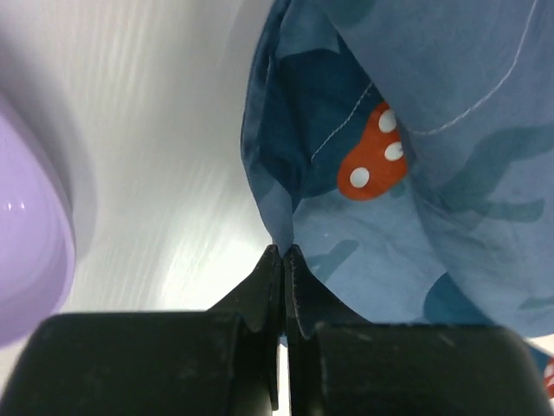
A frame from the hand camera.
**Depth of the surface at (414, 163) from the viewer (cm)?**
The camera is 15.9 cm from the surface at (414, 163).

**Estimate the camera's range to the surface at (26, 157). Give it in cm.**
It's roughly 14.5 cm from the lens.

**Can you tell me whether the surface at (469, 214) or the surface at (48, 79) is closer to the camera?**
I'd say the surface at (48, 79).

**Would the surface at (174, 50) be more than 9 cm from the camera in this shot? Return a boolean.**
true

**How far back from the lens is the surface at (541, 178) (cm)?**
About 15.9 cm.

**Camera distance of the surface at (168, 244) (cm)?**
Maybe 17.8 cm.

